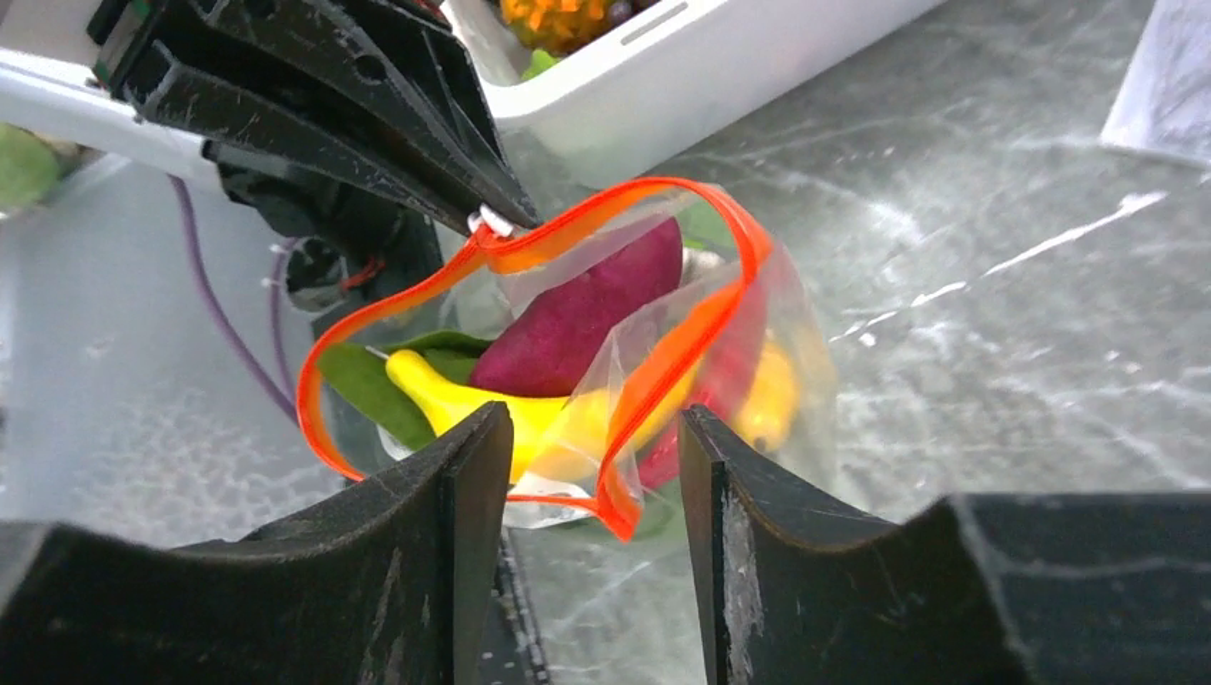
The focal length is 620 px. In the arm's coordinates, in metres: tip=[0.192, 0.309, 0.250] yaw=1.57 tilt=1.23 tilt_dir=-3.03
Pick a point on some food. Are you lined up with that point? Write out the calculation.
Food: pixel (536, 360)
Where the gripper would land if lowered straight down: (735, 502)
Offset right in the picture ≈ -0.045 m
Offset up in the picture ≈ 0.037 m
Picture right, in the arm's axes = (cos(yaw), sin(yaw)) = (cos(1.57), sin(1.57)) = (0.001, 1.000)
Picture up, in the arm's axes = (-sin(yaw), cos(yaw)) = (-1.000, 0.001)
Move = offset right · picture right + offset up · picture up = -0.045 · (0.001, 1.000) + 0.037 · (-1.000, 0.001) = (-0.037, -0.045) m
New position = tip + move = (0.192, 0.309) + (-0.037, -0.045) = (0.155, 0.264) m
Distance to move = √((-0.037)² + (-0.045)²) = 0.058 m
Lined up (within 0.02 m)? 0.058 ≥ 0.02, so no
